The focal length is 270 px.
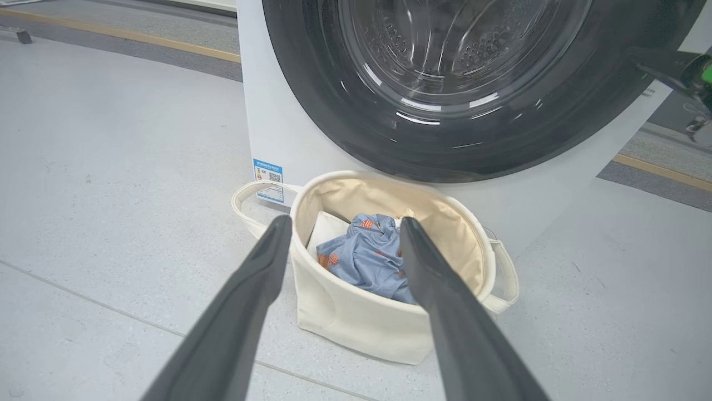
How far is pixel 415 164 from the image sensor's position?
0.45 metres

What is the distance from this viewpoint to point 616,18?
27.3 centimetres

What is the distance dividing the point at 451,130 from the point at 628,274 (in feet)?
2.37

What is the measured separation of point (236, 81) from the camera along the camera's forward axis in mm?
1220

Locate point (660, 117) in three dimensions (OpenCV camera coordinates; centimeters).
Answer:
(133.2, -34.1, 111.8)

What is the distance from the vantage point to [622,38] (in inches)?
11.05

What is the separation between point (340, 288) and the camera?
33.6 centimetres

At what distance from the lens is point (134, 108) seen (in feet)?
3.15

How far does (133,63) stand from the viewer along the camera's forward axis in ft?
4.03

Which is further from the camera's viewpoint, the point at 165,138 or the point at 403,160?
the point at 165,138

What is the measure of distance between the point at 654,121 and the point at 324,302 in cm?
160.9

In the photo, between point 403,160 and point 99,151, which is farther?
point 99,151

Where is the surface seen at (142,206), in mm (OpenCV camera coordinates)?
(-526, 28, 656)

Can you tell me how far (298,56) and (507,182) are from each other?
1.289 ft

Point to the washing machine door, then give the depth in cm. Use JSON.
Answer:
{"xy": [334, 112], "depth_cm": 42.6}

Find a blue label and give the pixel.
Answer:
[268,178]

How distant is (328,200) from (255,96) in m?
0.23

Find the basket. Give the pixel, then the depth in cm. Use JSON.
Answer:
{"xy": [356, 323], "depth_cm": 40.4}

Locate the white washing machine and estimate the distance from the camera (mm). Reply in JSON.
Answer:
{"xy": [267, 128], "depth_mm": 521}

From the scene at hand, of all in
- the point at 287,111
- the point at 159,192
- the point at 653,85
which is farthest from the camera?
the point at 159,192

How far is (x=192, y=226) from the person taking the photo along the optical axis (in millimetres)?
629
